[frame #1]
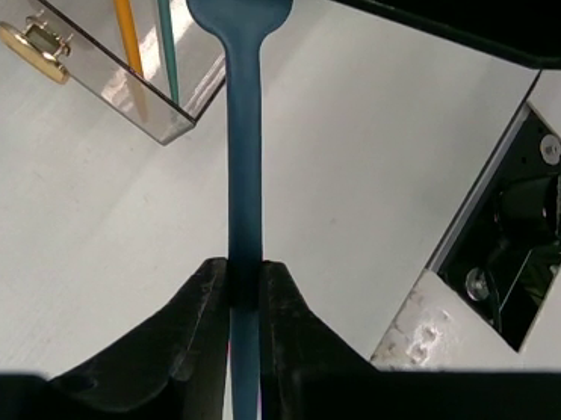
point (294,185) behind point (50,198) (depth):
3.2 inches.
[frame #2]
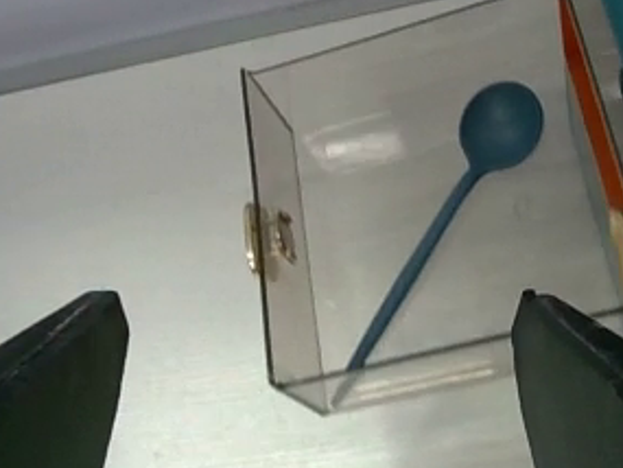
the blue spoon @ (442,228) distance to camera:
19.8 inches.
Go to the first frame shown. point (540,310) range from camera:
22.1 inches.
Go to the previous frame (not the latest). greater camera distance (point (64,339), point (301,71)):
Point (301,71).
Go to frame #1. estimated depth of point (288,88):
18.3 inches.
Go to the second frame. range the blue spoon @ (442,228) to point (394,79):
4.5 inches.
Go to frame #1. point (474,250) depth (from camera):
20.8 inches.
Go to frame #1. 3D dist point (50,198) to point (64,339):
3.6 inches.
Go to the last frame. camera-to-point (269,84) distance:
17.1 inches.
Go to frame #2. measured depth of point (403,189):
20.8 inches.
